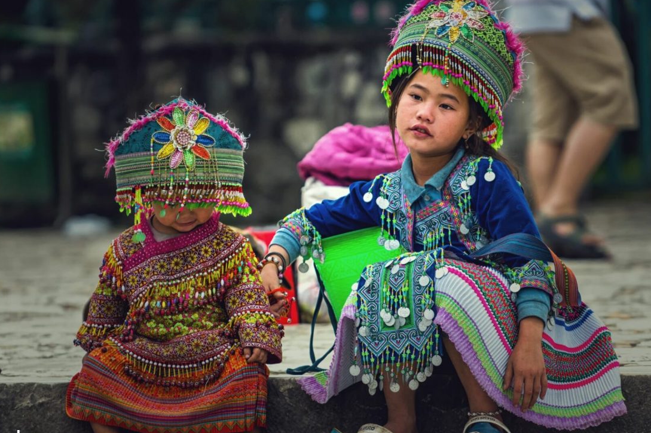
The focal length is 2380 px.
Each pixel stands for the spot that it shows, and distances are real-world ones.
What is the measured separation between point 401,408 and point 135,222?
88 centimetres

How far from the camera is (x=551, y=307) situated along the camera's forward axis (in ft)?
19.6

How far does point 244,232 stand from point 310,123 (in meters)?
9.34

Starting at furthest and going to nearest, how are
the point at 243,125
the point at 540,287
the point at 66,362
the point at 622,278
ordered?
1. the point at 243,125
2. the point at 622,278
3. the point at 66,362
4. the point at 540,287

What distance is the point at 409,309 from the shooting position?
5.81 m

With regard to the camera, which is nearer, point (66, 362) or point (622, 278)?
point (66, 362)

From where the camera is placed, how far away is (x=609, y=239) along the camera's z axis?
13721mm

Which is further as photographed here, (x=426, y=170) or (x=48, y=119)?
(x=48, y=119)

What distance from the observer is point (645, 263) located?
1128 centimetres

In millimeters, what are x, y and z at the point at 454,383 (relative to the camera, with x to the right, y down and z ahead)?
(342, 443, 6296)

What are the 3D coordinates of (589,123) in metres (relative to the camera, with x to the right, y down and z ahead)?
(1.29, -0.45, 11.60)

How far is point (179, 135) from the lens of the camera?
620 cm

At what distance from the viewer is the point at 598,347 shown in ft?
19.9

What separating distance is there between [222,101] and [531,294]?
11.7 metres

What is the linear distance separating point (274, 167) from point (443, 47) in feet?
36.7

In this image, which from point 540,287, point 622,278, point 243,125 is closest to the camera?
point 540,287

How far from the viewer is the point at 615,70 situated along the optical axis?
11.6m

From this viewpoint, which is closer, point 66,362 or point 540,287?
point 540,287

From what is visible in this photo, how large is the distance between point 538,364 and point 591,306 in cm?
297

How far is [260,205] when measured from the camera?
17.2m

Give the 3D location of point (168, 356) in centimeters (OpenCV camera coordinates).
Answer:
(-40, 36, 614)

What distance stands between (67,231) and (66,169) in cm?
108

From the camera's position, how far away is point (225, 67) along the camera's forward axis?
17439mm
